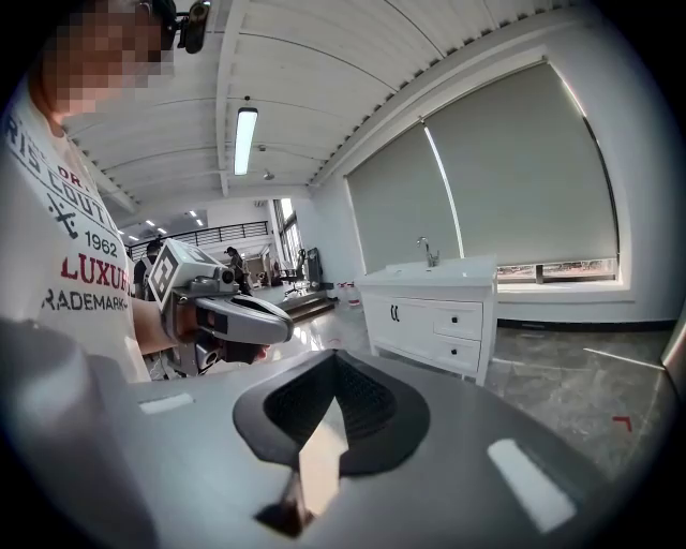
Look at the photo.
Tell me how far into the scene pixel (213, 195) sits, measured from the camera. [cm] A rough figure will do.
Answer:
253 cm or so.
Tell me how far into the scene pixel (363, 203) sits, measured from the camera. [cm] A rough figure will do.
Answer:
285 cm or so.
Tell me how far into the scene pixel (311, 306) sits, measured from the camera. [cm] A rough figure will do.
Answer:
346 cm or so.
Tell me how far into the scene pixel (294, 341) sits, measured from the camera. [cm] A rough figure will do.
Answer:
219 cm or so.
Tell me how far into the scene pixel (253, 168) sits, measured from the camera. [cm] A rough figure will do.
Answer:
245 cm or so.
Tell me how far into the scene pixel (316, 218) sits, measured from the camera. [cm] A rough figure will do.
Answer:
392 cm or so.
